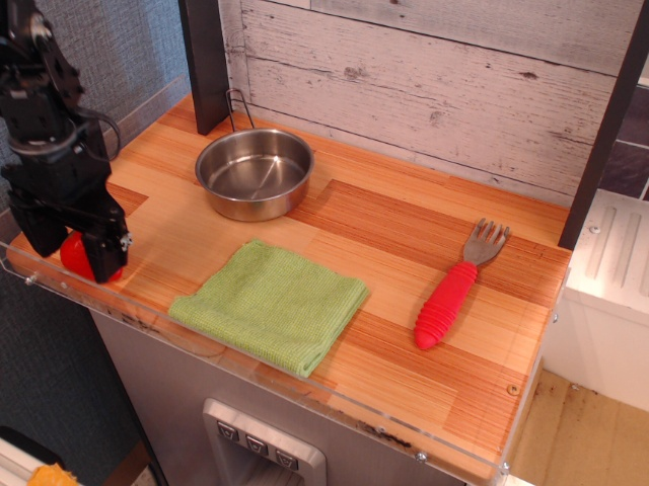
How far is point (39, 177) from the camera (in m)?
0.389
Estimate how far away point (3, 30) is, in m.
0.302
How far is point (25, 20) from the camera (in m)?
0.319
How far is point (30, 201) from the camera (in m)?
0.427
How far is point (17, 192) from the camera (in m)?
0.427
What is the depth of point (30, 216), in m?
0.429
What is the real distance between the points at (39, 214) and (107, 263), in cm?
6.0
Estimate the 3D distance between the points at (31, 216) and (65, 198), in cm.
5.1
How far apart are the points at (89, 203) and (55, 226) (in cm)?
7.2
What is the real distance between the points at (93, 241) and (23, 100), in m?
0.096
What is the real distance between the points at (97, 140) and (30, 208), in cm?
7.3
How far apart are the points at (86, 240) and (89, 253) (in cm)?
1.3
